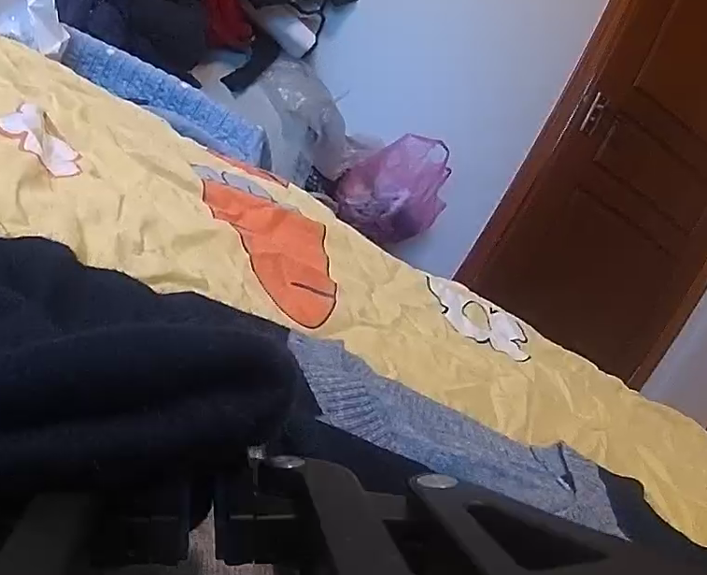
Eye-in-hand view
Query: Please report the distance between the lens and the spot at pixel [431, 385]. I need it in metres. Number only.
Result: 0.38
Query: Find the depth of the spot at pixel [469, 46]. I need it in metres. Number only.
Result: 2.13
Query: the camera and the spot at pixel [181, 512] more than 0.08 m apart? Yes or no?
Result: yes
Query: How far does the spot at pixel [637, 204] lie from the point of view of this shot (metres)? Number only.
Result: 2.31
Query: Say which is more distant from the camera: the spot at pixel [447, 11] or the spot at pixel [290, 326].
Result: spot at pixel [447, 11]
